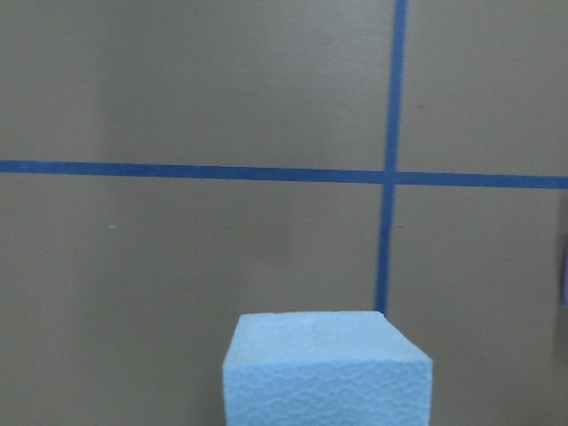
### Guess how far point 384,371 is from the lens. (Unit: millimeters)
approx. 151 millimeters

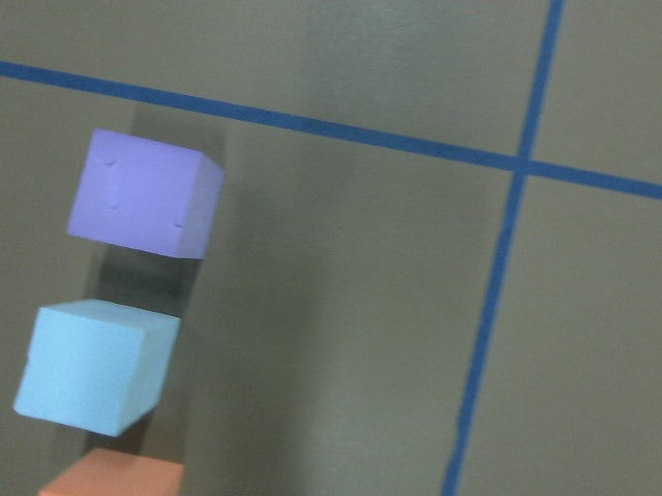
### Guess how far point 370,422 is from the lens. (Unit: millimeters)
approx. 318 millimeters

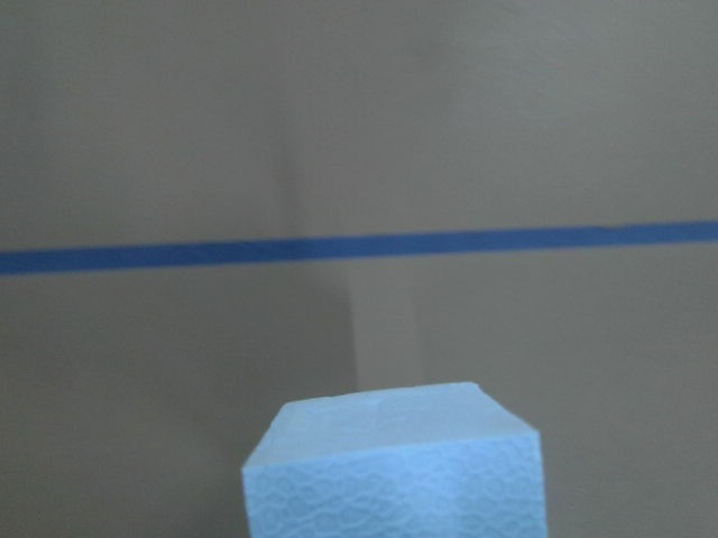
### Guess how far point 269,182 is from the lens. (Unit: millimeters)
approx. 229 millimeters

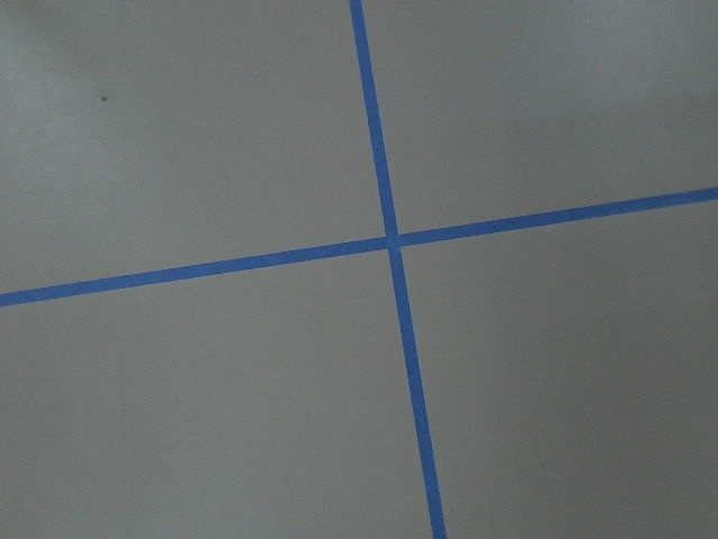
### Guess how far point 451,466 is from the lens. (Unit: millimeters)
approx. 392 millimeters

